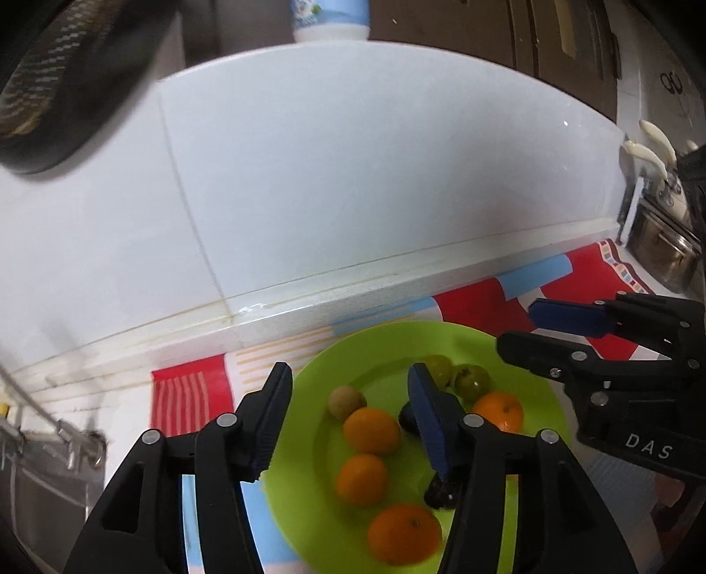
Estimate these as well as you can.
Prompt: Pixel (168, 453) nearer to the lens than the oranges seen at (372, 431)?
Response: Yes

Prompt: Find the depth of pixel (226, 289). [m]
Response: Roughly 0.209 m

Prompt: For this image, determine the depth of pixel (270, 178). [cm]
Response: Roughly 16.6 cm

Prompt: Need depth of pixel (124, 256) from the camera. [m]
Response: Roughly 0.157 m

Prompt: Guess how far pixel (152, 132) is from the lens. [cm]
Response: Roughly 11.5 cm

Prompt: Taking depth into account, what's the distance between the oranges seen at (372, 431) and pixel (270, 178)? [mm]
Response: Roughly 177 mm

